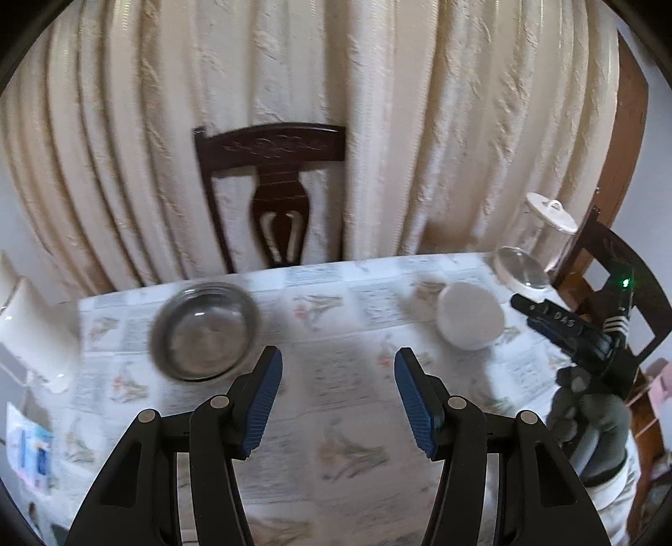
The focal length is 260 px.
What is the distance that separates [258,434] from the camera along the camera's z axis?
76mm

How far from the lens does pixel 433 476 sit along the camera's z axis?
222mm

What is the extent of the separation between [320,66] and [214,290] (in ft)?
1.729

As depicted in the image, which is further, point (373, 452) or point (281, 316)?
point (281, 316)

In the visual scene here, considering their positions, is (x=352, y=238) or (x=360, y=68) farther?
(x=352, y=238)

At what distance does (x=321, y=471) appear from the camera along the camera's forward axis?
9.03 inches

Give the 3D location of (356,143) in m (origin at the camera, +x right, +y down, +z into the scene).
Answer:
(0.039, -0.289, 0.472)

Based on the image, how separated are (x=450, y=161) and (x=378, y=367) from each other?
0.639 m

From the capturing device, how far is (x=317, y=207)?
702 millimetres

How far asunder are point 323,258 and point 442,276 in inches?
17.86

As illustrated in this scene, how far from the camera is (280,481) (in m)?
0.216

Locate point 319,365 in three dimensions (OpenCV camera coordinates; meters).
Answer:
(-0.023, 0.106, 0.326)

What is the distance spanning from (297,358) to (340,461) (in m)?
0.146

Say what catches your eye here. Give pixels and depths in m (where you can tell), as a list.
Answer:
- packet (30,454)
- floral tablecloth (336,420): 0.275 m
- grey glass bowl (205,332)
- white bowl (471,314): 0.343 m
- white jug (34,328)
- dark wooden chair (273,188): 0.596 m

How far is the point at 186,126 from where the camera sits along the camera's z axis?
44.1 centimetres

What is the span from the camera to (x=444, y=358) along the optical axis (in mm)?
341

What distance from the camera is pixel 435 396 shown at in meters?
0.079

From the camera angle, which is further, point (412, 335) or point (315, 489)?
point (412, 335)
